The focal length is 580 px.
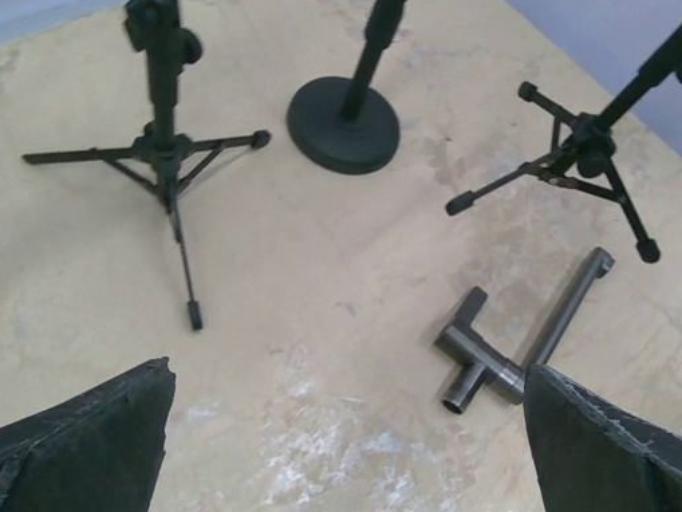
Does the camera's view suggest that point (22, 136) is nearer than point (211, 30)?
Yes

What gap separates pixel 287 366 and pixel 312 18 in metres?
0.391

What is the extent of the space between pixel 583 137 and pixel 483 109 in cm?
22.4

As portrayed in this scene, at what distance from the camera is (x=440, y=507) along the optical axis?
40.5 cm

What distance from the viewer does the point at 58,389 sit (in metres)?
0.387

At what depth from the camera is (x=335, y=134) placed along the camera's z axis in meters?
0.533

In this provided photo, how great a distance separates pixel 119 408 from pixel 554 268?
0.493m

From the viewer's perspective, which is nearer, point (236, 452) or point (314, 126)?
point (236, 452)

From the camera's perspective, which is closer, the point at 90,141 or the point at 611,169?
the point at 611,169

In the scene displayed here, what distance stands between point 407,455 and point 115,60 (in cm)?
42.3

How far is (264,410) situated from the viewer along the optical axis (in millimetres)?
411

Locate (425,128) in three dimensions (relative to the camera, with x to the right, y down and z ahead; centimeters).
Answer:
(8.7, -13.0, 59.0)

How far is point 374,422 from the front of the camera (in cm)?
42.5

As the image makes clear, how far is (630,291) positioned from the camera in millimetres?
553

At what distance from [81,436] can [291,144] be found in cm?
45.4

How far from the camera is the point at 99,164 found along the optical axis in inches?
18.79

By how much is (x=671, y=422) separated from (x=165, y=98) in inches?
19.26

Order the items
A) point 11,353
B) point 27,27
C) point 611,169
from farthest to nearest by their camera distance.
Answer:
point 27,27 → point 611,169 → point 11,353

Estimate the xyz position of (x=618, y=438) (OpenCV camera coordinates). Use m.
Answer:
(0.046, 0.030, 0.090)

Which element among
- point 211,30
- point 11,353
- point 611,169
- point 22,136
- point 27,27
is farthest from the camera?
point 211,30

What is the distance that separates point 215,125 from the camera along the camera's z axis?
0.526 metres

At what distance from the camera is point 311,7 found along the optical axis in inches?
25.07

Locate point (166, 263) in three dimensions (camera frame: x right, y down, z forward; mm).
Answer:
(-132, 6, 449)
